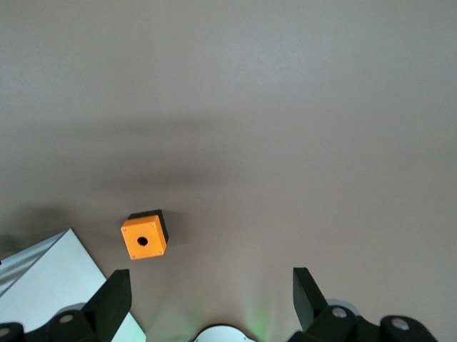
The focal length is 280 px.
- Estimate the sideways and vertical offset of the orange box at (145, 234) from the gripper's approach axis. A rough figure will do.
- Left: 0.16 meters; down: 0.11 meters.
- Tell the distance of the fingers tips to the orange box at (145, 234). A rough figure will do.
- Approx. 0.44 meters.
